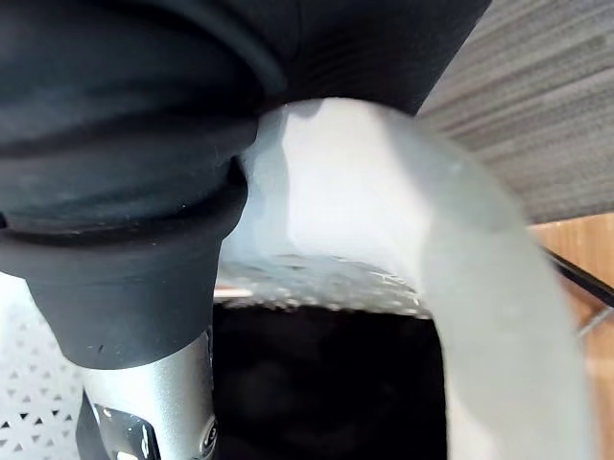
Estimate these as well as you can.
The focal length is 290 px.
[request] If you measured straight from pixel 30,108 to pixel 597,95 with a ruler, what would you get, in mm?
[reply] About 700 millimetres.
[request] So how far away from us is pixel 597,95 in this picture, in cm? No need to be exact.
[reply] Close to 45 centimetres.
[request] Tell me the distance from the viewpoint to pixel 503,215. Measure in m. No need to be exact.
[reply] About 0.07 metres.
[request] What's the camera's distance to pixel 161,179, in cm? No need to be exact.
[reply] That's 4 centimetres.
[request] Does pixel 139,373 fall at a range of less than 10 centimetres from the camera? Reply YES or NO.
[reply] YES.
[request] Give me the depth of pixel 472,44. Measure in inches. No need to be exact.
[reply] Pixel 472,44 sits about 24 inches away.
